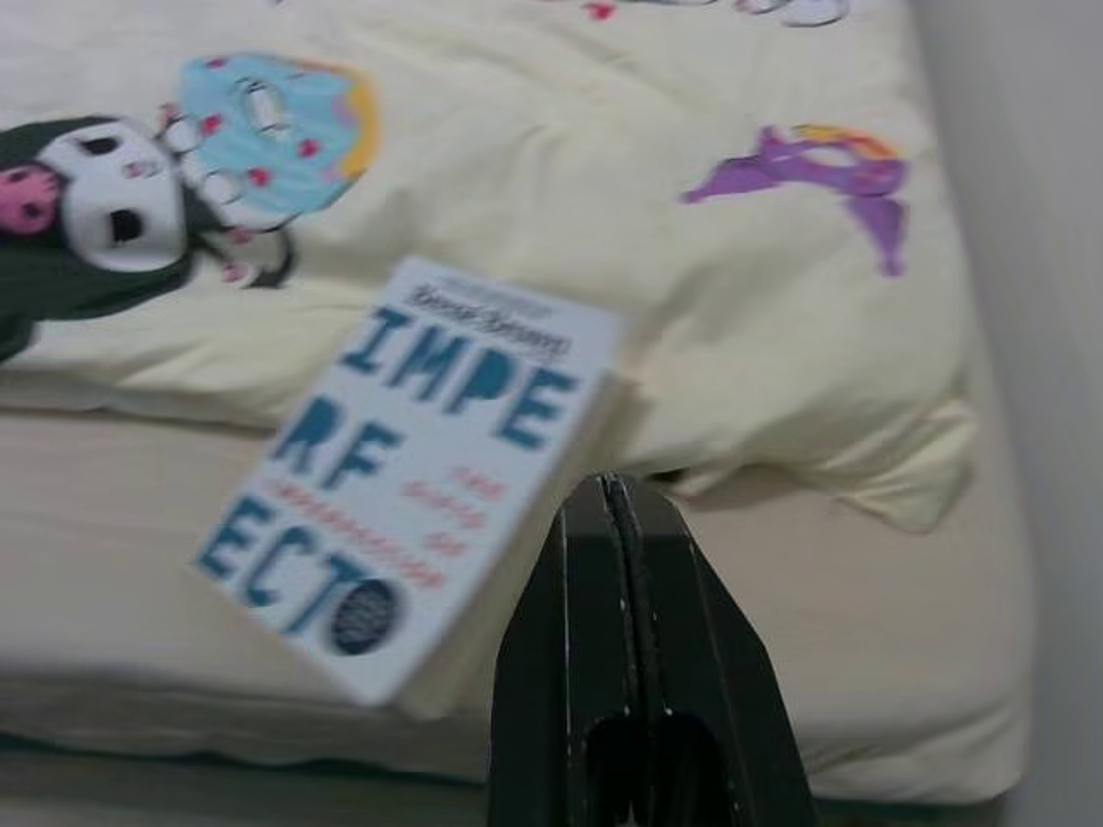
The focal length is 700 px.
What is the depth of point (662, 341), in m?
0.358
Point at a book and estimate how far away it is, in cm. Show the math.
Location: (411, 471)
Endpoints: (305, 658), (540, 293)
Span in pixels = √((540 - 305)² + (658 - 293)²) = 434 px
True span ≈ 19.8 cm
Depth = focal length × true span / span in pixels = 700 × 19.8 / 434 = 31.9 cm
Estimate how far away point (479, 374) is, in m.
0.334
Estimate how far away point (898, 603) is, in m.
0.360
